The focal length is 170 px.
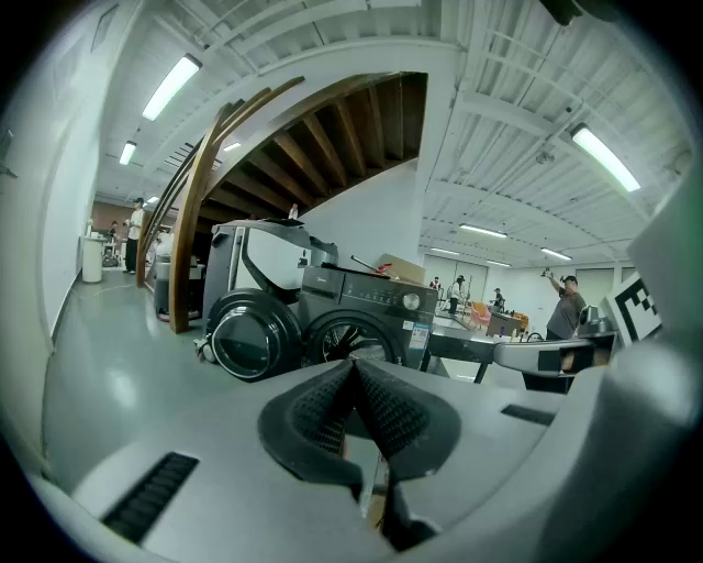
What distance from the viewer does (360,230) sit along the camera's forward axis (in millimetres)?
2261

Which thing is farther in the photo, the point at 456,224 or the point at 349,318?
the point at 456,224

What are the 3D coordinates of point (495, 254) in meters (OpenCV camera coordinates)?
(4.435, -0.757, 4.139)

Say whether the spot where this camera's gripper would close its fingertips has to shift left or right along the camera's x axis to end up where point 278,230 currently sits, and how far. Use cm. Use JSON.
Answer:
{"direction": "left", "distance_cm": 47.8}

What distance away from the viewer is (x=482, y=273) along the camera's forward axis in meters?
4.54

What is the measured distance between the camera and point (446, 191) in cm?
268.2

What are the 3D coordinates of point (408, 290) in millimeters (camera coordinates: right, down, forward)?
(231, 48, 659)

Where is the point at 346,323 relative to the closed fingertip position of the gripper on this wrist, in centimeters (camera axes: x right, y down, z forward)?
(-3.0, 14.5, 61.1)

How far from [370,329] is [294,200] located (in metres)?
2.11

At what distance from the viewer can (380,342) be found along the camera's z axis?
0.68 m

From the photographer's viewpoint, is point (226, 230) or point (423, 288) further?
point (226, 230)

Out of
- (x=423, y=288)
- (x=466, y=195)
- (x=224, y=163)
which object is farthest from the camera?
(x=466, y=195)

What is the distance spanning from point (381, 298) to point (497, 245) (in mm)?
5606

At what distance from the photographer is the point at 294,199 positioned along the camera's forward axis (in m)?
2.09

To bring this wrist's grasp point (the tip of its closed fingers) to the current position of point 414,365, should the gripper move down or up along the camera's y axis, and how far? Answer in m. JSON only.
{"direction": "down", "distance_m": 0.322}

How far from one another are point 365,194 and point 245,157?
159.2 centimetres

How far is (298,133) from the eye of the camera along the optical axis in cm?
116.7

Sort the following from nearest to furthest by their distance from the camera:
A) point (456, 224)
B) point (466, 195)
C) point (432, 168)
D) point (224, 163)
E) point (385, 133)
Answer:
point (224, 163)
point (385, 133)
point (432, 168)
point (466, 195)
point (456, 224)

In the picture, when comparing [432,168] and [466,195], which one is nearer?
[432,168]

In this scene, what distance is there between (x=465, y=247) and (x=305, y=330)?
522.1 centimetres

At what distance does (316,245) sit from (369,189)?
1221 mm

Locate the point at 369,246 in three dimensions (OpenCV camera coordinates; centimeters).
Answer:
(24.8, -44.7, 226.0)

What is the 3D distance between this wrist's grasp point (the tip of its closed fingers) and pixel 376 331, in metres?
0.61

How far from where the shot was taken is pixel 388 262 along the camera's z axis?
83.97 inches

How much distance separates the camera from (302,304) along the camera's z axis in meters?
0.78

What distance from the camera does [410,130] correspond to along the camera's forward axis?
1575mm

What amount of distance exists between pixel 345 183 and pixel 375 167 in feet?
1.61
